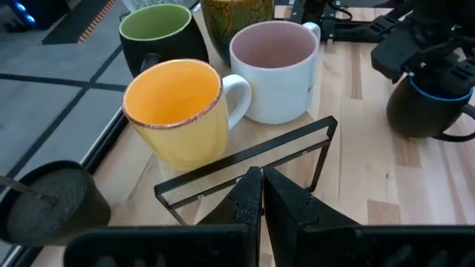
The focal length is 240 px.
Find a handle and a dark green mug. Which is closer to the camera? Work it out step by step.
Handle: at (234, 81), depth ≈ 24.0 cm
Dark green mug: at (159, 30), depth ≈ 31.2 cm
Comparison: 24.0 < 31.2
Answer: handle
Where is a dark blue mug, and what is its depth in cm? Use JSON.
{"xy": [424, 110], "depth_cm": 37.1}
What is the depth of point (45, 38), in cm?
291.5
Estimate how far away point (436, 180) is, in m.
0.399
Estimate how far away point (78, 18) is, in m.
3.219
